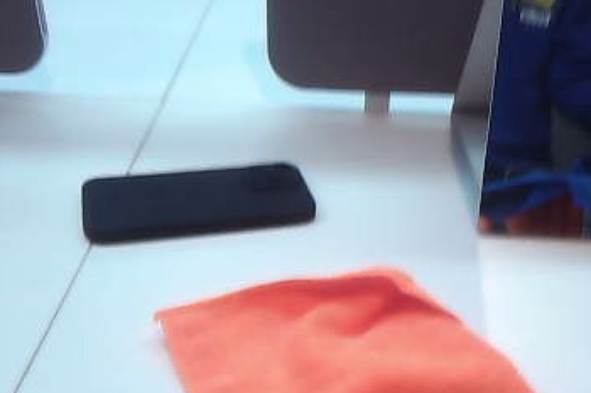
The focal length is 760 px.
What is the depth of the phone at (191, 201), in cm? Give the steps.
True span ≈ 15.9 cm
Edges: (83, 212), (307, 191)
Span in pixels = √((307 − 83)² + (212 − 191)²) = 225 px
Distance = focal length × true span ÷ span in pixels = 760 × 15.9 ÷ 225 = 53.7 cm
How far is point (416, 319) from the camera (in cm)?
42.7
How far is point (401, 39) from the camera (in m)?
0.674
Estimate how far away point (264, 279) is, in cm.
49.1
